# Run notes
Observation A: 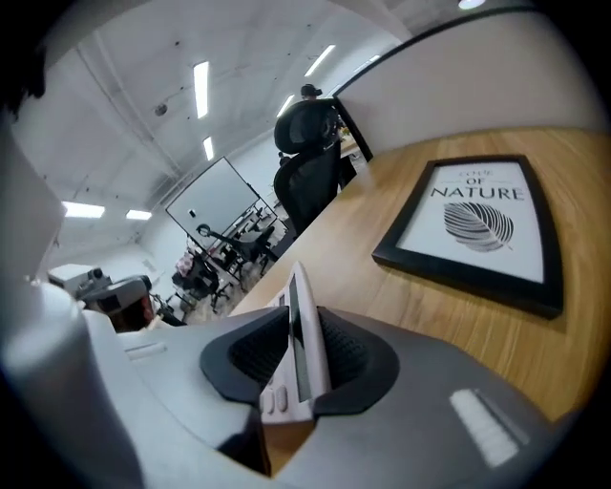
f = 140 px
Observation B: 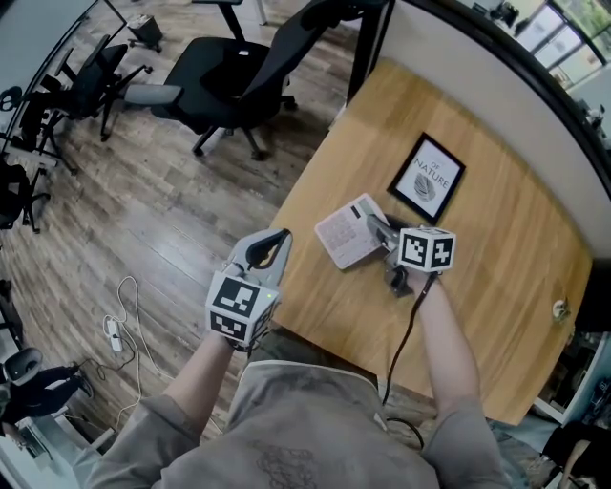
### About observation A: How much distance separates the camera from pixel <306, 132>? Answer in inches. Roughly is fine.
I'd say 17 inches.

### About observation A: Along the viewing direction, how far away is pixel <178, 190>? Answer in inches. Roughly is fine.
I'd estimate 151 inches.

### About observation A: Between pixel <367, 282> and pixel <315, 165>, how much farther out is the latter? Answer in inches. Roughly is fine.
About 14 inches further away.

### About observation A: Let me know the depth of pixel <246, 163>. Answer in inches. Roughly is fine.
I'd say 187 inches.

